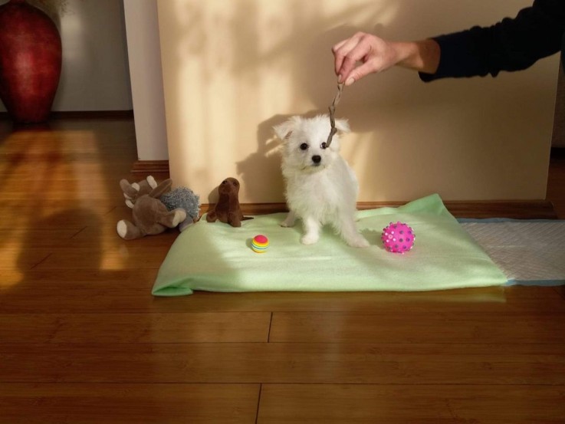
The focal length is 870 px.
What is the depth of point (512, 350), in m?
1.45
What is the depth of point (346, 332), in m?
1.51
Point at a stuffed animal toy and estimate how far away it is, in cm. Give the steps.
Position in the image: (150, 215)
Opposite edges: (119, 235), (172, 183)
Span in pixels = √((172 - 119)² + (235 - 183)²) = 74 px
Real span ≈ 16.6 cm
Depth = focal length · real span / span in pixels = 870 · 16.6 / 74 = 195.2 cm
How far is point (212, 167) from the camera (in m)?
2.07
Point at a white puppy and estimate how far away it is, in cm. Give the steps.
Position in the image: (318, 179)
Opposite edges: (300, 116), (350, 245)
Span in pixels = √((350 - 300)² + (245 - 116)²) = 138 px
Real span ≈ 29.4 cm
Depth = focal length · real span / span in pixels = 870 · 29.4 / 138 = 185.3 cm
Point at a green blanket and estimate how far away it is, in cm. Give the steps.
Position in the image: (327, 256)
Opposite edges: (162, 265), (484, 253)
Span in pixels = √((484 - 162)² + (265 - 253)²) = 322 px
Real span ≈ 64.6 cm
Depth = focal length · real span / span in pixels = 870 · 64.6 / 322 = 174.5 cm
